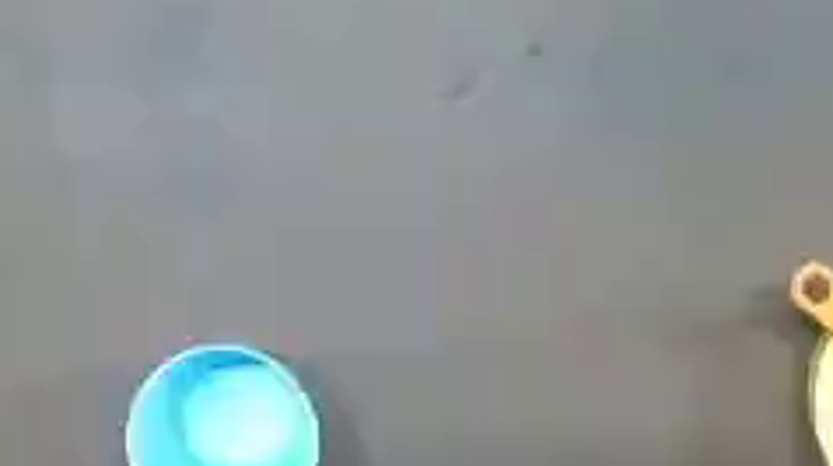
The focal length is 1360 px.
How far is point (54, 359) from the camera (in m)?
0.616
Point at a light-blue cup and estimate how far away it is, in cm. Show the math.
Location: (222, 436)
Edges: (127, 439), (316, 439)
Size in pixels = 316 - 127 = 189 px
Physical size ≈ 8.0 cm
Depth = focal length × physical size / size in pixels = 1360 × 8.0 / 189 = 57.6 cm
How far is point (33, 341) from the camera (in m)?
0.615
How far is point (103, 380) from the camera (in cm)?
61.8
